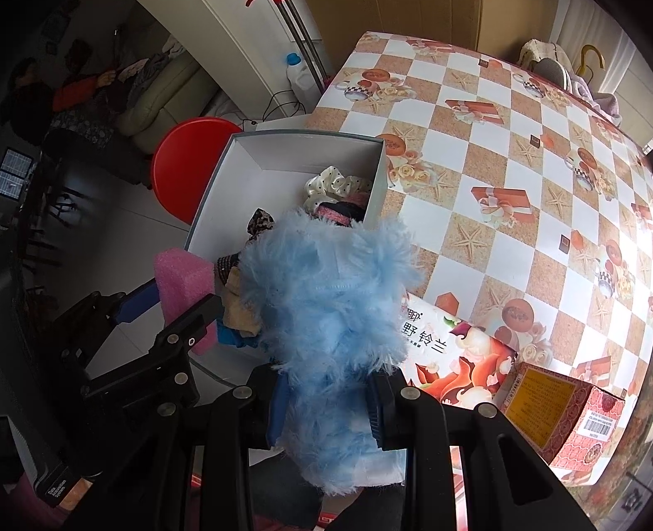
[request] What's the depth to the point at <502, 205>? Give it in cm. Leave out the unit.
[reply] 28.3
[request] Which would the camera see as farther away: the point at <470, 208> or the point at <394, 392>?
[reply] point at <470, 208>
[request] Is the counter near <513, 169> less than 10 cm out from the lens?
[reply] nope
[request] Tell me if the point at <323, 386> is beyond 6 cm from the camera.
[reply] yep
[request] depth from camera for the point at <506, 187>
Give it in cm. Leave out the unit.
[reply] 28.5
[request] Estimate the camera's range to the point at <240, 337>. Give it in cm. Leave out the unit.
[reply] 29.8
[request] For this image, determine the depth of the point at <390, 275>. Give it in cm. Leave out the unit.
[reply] 9.8
